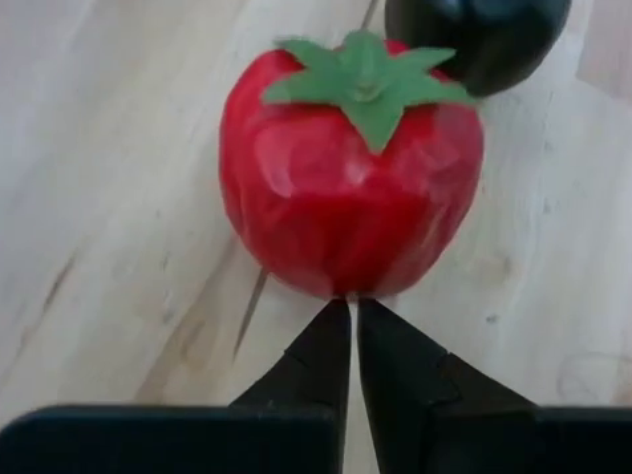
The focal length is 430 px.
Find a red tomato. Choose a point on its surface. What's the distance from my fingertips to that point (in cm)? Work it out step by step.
Where the fingertips would meet: pixel (355, 314), depth: about 11.0 cm
Red tomato: pixel (345, 214), depth: about 8.8 cm
Ahead = object depth - fingertip depth = 8.8 - 11.0 = -2.2 cm
Right of the fingertips: about -0.4 cm
Down from the fingertips: about -2.4 cm
Straight-line distance = sqrt(ahead^2 + right^2 + down^2) = sqrt((-2.2)^2 + (-0.4)^2 + (-2.4)^2) = 3.3 cm
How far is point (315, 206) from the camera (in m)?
0.088
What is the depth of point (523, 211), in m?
0.159
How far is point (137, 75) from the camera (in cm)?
13.9
